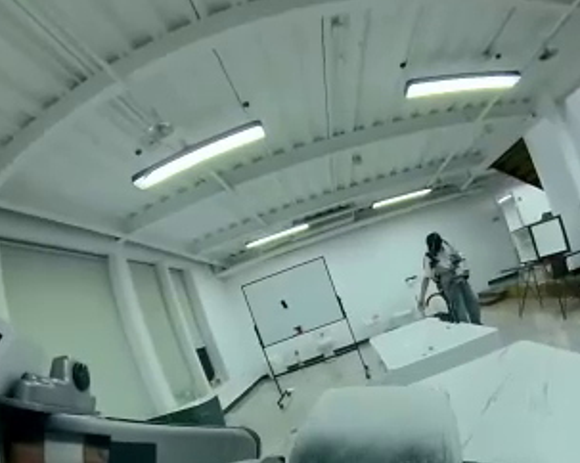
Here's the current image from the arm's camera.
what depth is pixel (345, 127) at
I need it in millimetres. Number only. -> 3342
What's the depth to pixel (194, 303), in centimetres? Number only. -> 529.6
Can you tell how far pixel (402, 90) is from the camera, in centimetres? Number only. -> 286.3
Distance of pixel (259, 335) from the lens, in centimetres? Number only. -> 388.4
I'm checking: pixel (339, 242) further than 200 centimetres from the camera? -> yes
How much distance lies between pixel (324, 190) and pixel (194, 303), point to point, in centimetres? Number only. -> 302.8
